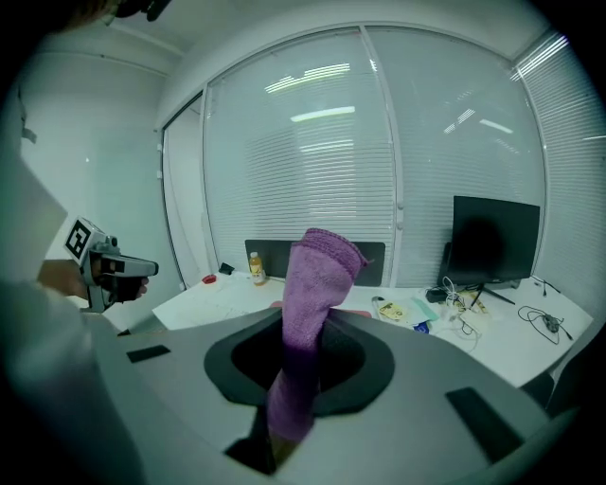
Prompt: Compute the depth difference, pixel [245, 225] minus the purple knitted cloth at [317, 284].
Response: 0.793 m

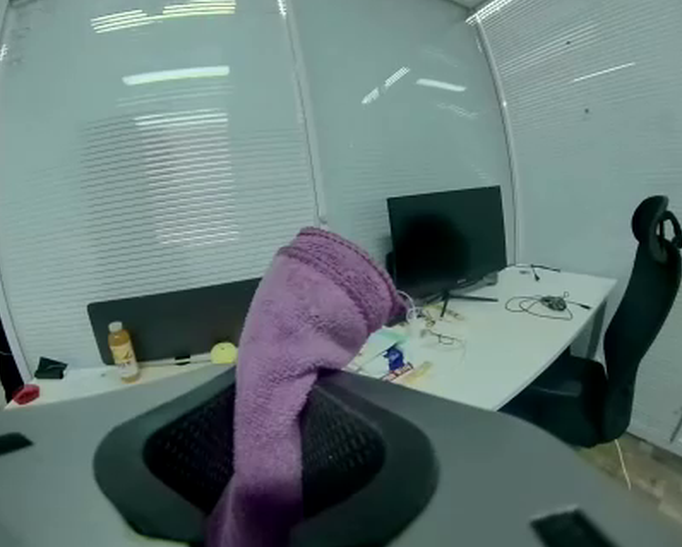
Prompt: Compute the depth difference, pixel [143, 136] minus the cloth at [292, 391].
Response: 0.512 m

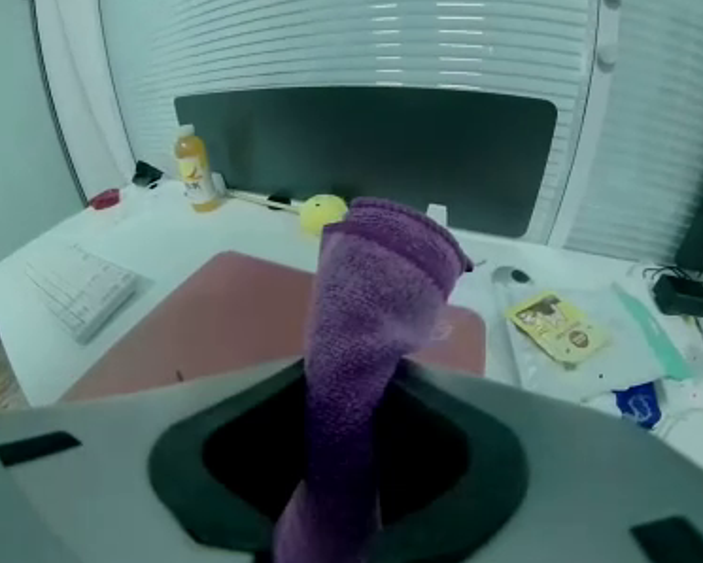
Prompt: Compute the depth difference, pixel [108, 174] minus the cloth at [360, 375].
Response: 1.317 m

